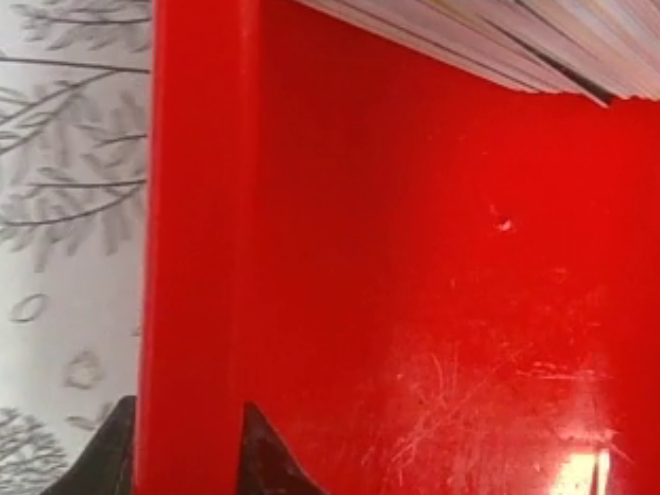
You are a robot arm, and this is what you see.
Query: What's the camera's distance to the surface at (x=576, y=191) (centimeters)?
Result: 17.6 cm
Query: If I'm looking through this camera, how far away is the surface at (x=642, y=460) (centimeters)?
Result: 18.2 cm
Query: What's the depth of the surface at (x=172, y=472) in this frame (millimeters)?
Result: 97 mm
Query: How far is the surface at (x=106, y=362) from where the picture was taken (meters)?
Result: 0.173 m
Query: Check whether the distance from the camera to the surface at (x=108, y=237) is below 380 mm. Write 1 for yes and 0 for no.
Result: 1
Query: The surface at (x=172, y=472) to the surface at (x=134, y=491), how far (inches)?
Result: 0.2 in
